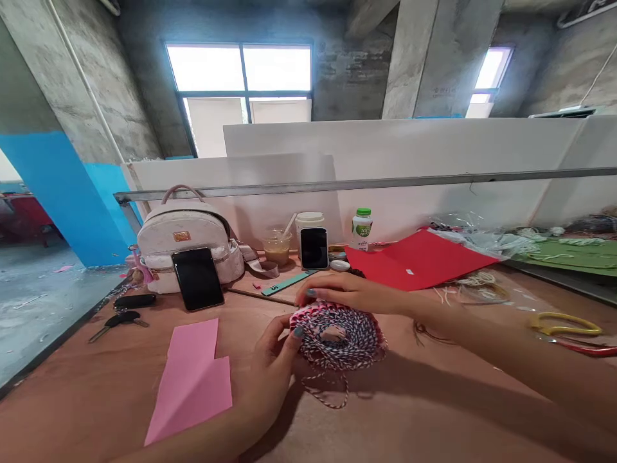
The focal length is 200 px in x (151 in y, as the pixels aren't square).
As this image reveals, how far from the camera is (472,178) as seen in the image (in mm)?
718

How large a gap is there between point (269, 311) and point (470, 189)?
0.81 meters

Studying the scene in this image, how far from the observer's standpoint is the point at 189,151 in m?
3.19

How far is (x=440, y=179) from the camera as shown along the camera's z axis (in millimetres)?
678

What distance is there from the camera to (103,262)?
2.13m

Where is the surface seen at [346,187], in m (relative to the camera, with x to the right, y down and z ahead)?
(0.105, -0.169, 0.601)

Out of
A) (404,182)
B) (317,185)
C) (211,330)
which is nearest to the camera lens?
(211,330)

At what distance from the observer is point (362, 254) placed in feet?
2.24

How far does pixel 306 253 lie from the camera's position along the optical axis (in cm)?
80.6

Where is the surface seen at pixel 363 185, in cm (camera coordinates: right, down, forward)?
(15.5, -17.5, 60.6)

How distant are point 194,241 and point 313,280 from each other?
292 millimetres

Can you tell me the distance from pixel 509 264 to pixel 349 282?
622 millimetres

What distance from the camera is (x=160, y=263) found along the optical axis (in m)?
0.39

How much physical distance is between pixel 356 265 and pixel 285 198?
352 mm

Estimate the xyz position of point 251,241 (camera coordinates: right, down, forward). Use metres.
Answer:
(-0.199, 0.046, 0.691)

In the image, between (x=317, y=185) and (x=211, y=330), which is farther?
(x=317, y=185)

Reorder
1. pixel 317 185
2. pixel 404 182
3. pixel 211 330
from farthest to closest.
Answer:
pixel 404 182
pixel 317 185
pixel 211 330

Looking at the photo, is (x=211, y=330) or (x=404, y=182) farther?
(x=404, y=182)

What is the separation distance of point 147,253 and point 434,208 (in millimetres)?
872

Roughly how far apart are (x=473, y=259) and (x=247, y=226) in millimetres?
645

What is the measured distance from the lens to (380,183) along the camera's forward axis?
61.3cm

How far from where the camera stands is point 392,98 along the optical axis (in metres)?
2.00
